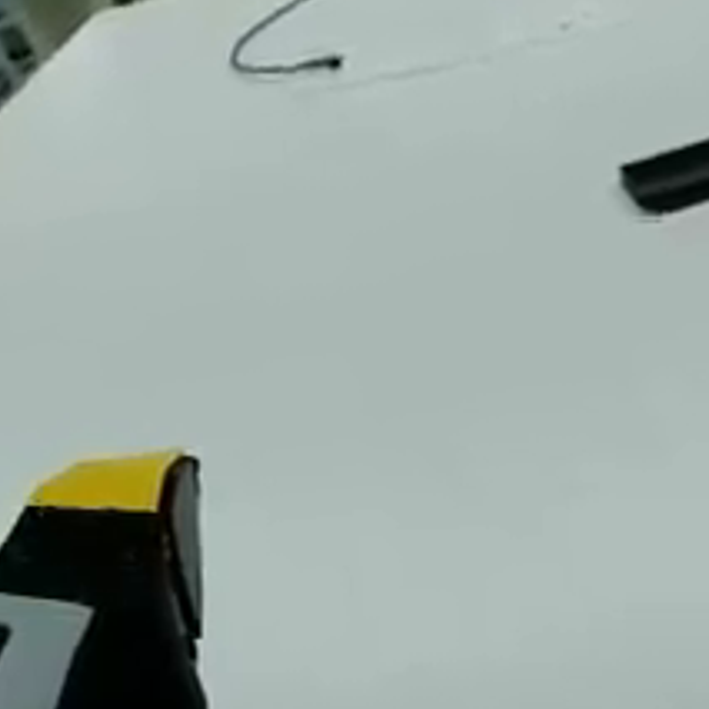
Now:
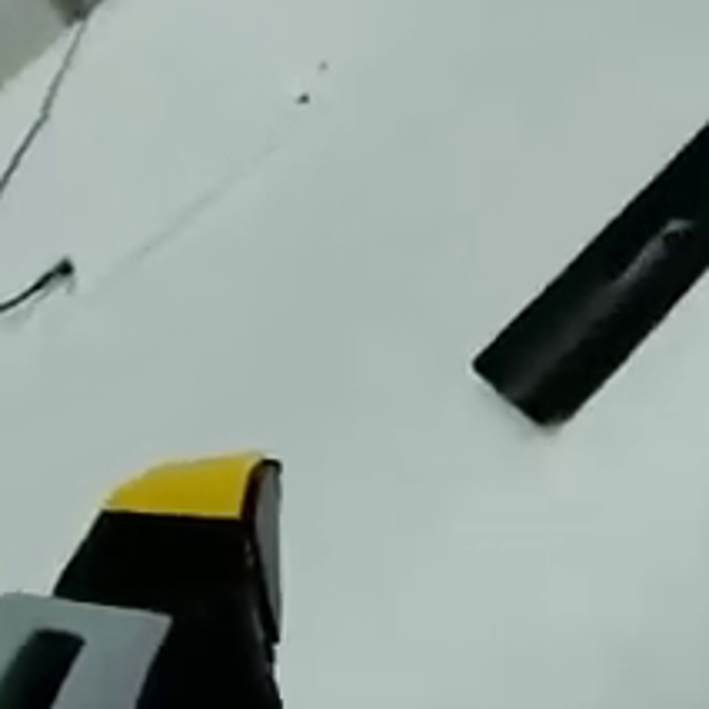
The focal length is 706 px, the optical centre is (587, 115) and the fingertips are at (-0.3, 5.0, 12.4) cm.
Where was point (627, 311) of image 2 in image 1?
out of view
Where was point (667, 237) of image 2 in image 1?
out of view
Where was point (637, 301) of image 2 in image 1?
out of view
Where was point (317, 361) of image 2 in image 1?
[512, 153]
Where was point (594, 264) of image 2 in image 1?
out of view
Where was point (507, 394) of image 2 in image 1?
[635, 191]
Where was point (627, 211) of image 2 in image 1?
out of view
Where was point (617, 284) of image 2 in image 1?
out of view
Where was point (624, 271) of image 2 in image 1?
out of view
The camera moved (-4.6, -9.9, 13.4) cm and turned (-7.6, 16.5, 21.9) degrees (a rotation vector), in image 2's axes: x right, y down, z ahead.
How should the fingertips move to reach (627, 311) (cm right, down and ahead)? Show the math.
Match in image 1: out of view, so can't triangulate
Estimated depth ≈ 24.9 cm
Right of the camera ≈ 1.5 cm
Down from the camera ≈ 7.1 cm
From the fingertips = (right, down, depth) - fingertips = (1.5, 7.1, 24.9) - (-0.3, 5.0, 12.4) = (1.8, 2.1, 12.5) cm
Would the fingertips close on that exact spot? no
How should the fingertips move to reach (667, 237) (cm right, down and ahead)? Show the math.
Match in image 1: out of view, so can't triangulate
Estimated depth ≈ 26.5 cm
Right of the camera = (x - centre x) * depth / focal length = (667 - 587) * 26.5 / 706 = 3.0 cm
Down from the camera = (y - centre y) * depth / focal length = (237 - 115) * 26.5 / 706 = 4.6 cm
From the fingertips = (right, down, depth) - fingertips = (3.0, 4.6, 26.5) - (-0.3, 5.0, 12.4) = (3.3, -0.4, 14.1) cm
Would the fingertips close on that exact spot? no
